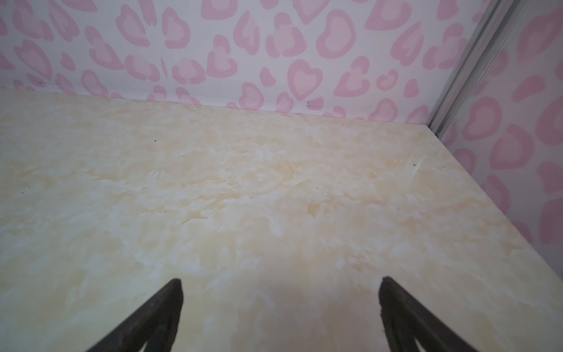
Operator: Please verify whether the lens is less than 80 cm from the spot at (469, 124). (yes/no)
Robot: Yes
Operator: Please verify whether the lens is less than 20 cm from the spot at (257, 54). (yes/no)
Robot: No
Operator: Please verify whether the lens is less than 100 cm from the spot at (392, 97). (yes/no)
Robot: Yes
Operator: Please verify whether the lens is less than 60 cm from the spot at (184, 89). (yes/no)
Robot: Yes
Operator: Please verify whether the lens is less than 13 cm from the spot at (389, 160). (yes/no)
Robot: No
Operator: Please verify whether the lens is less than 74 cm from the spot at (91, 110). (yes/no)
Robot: Yes
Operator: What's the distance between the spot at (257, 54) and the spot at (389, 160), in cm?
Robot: 31.1
